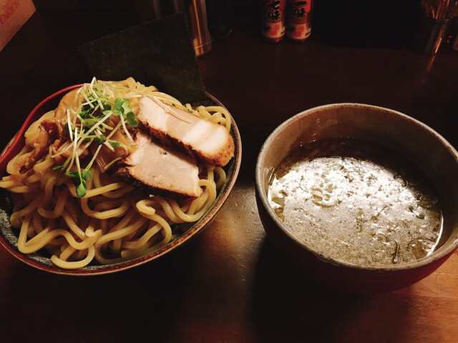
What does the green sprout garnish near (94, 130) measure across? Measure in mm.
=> ~41 mm
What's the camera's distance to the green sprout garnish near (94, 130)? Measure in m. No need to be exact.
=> ~0.33 m
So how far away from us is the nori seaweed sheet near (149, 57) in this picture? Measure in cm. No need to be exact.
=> ~39 cm
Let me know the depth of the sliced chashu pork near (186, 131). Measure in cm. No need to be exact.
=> ~35 cm
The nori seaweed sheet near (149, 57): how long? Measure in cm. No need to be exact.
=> ~10 cm
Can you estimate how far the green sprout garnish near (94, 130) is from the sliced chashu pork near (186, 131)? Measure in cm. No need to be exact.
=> ~6 cm
